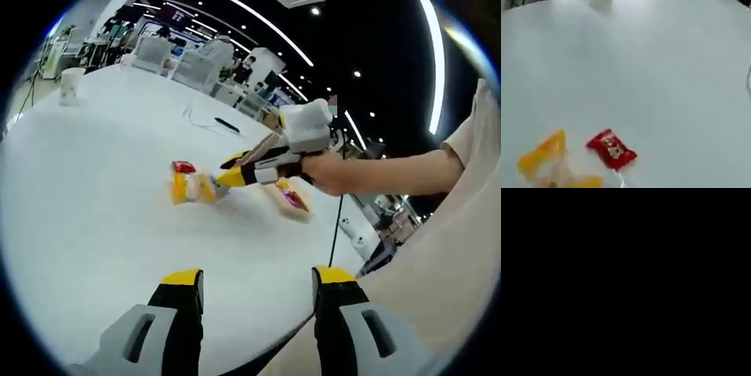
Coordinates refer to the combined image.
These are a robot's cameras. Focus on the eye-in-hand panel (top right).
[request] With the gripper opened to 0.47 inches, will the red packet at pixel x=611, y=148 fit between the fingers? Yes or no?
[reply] No
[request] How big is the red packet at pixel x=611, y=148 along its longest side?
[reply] 1.6 inches
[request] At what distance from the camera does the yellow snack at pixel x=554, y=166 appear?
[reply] 6.1 inches
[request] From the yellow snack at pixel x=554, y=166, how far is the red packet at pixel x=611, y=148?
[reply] 2.1 inches
